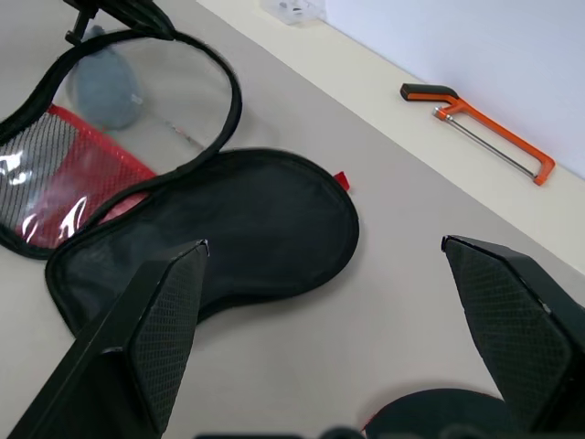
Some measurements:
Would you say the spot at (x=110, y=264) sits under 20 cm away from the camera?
No.
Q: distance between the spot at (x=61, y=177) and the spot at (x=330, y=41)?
54.9 cm.
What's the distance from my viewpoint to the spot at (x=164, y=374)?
7.2 cm.
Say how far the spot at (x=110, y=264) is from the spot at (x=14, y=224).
9.2 cm.
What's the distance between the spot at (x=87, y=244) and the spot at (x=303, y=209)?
18.9 cm.
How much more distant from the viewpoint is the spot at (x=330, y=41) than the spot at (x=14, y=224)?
38.8 cm.
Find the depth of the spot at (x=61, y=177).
32.0 cm.
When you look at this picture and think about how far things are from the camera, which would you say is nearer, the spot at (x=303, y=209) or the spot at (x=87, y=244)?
The spot at (x=87, y=244).
